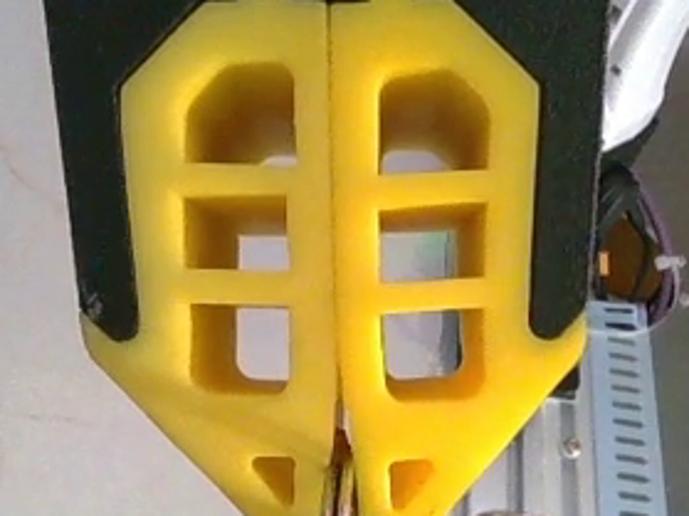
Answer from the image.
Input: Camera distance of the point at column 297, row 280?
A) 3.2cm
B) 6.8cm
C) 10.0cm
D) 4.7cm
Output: C
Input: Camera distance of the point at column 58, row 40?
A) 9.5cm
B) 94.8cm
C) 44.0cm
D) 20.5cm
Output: A
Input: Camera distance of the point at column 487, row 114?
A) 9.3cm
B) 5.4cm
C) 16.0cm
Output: A
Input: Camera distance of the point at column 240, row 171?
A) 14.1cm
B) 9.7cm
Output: B
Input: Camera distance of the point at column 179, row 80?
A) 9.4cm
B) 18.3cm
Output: A
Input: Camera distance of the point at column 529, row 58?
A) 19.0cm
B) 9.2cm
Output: B
